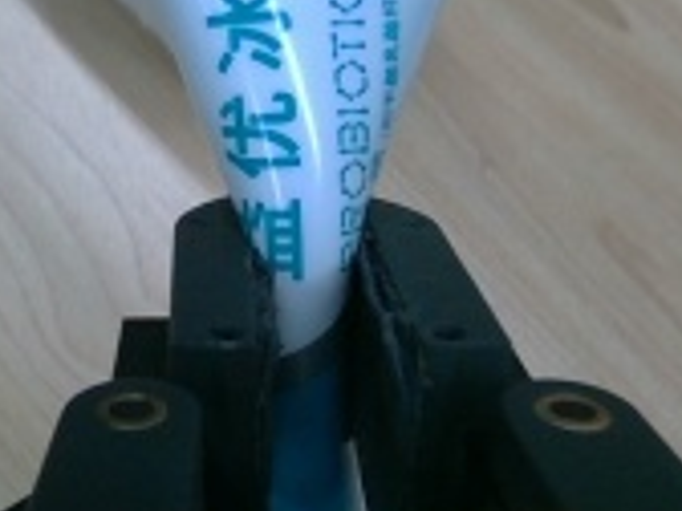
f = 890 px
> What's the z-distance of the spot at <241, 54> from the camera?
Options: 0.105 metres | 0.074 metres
0.074 metres
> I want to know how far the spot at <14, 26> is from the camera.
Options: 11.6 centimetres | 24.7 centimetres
24.7 centimetres
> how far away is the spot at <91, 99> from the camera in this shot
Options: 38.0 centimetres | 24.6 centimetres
24.6 centimetres
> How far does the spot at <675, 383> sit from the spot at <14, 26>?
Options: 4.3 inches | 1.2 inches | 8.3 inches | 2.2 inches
8.3 inches
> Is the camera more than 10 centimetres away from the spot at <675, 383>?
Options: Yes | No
Yes
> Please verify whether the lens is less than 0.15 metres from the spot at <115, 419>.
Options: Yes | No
Yes
